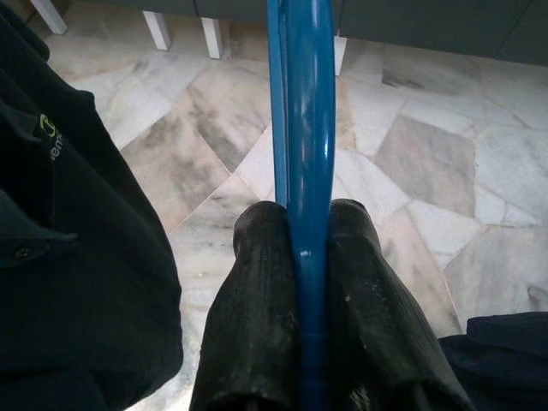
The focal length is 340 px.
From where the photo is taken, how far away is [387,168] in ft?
3.02

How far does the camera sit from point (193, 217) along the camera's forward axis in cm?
86.0

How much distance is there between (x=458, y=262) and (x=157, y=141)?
0.85m

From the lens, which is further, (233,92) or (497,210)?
(233,92)

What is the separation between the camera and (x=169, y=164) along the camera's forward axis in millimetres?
931

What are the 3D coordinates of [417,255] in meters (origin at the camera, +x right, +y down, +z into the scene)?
(0.343, 0.113, 0.812)

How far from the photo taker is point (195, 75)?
1.07 meters

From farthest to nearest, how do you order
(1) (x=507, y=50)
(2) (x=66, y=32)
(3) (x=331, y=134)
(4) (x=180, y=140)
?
(2) (x=66, y=32)
(4) (x=180, y=140)
(1) (x=507, y=50)
(3) (x=331, y=134)

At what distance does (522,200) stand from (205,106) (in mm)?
901

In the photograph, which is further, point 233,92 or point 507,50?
point 233,92

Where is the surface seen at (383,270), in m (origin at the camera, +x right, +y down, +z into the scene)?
(0.020, 0.011, 0.063)

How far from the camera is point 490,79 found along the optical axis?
1.04 metres

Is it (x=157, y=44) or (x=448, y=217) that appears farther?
(x=157, y=44)

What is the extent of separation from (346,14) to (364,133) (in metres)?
0.31

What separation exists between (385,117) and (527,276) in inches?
21.22

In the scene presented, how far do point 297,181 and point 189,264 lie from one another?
781 millimetres

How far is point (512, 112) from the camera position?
986 millimetres

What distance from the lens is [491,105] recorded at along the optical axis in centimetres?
99.9

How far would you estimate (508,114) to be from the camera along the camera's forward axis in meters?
0.98

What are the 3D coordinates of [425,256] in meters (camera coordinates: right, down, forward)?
(0.363, 0.115, 0.811)

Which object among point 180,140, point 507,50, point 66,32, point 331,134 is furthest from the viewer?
point 66,32

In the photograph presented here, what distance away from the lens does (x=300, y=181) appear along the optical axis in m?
0.07

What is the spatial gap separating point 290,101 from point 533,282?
94.7cm
